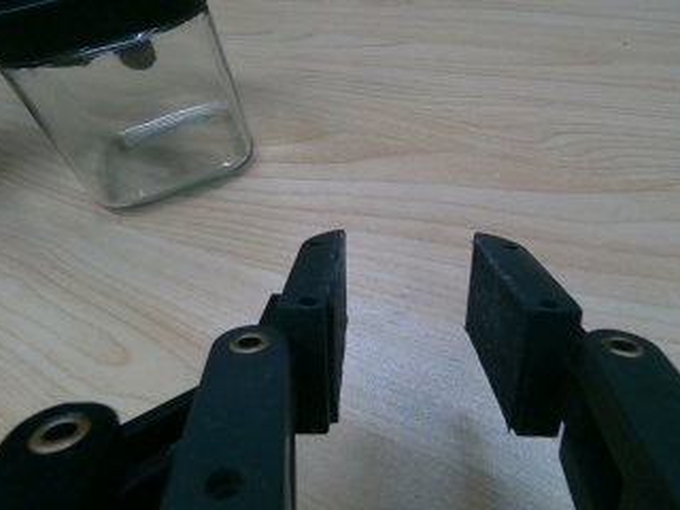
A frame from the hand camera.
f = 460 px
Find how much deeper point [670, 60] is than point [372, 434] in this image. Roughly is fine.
10 centimetres

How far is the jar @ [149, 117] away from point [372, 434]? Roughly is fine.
15 centimetres

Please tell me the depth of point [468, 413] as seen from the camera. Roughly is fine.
13 centimetres

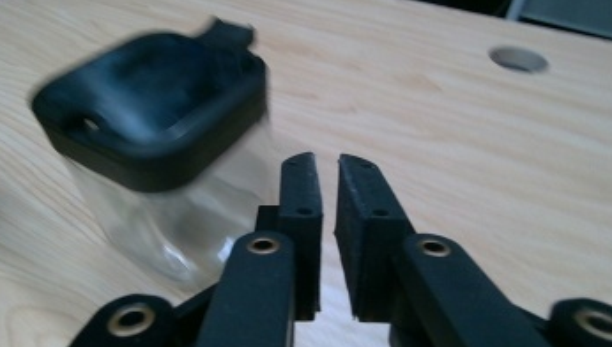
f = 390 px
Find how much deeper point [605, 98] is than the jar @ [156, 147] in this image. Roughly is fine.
18 centimetres

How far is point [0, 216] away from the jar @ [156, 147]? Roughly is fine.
15 centimetres

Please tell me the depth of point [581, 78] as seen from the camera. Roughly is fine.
32 centimetres

